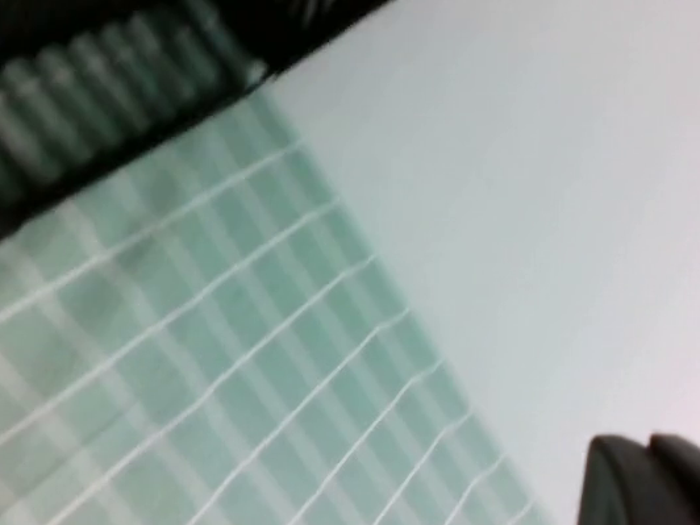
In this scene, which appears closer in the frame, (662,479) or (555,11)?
(662,479)

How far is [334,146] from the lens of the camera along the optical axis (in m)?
0.555

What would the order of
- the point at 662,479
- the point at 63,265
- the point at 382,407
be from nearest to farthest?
the point at 662,479 → the point at 63,265 → the point at 382,407

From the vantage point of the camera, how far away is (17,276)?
36.3 centimetres

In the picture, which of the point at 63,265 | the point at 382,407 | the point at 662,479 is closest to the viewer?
the point at 662,479

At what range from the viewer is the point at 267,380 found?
459 millimetres

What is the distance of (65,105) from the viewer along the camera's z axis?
1.301 ft

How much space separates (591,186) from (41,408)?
0.343m

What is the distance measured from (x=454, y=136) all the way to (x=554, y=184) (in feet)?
0.232

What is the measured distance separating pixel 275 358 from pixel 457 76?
0.209 meters

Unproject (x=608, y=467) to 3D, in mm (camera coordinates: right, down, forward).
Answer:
(33, 26, 104)

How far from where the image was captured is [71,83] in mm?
402

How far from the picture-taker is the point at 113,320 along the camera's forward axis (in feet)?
1.295

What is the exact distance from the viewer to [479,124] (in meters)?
0.513

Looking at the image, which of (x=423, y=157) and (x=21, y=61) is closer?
(x=21, y=61)

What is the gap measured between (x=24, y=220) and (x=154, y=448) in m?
0.129

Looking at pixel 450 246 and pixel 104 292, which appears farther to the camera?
pixel 450 246

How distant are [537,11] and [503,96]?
55 millimetres

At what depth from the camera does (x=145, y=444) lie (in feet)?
1.291

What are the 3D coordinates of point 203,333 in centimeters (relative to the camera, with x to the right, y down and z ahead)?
(-8.1, 3.9, 43.3)

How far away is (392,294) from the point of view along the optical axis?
1.818 ft

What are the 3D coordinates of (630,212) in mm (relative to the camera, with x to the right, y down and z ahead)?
(172, -31, 500)

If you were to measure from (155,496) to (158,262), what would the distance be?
0.395 ft
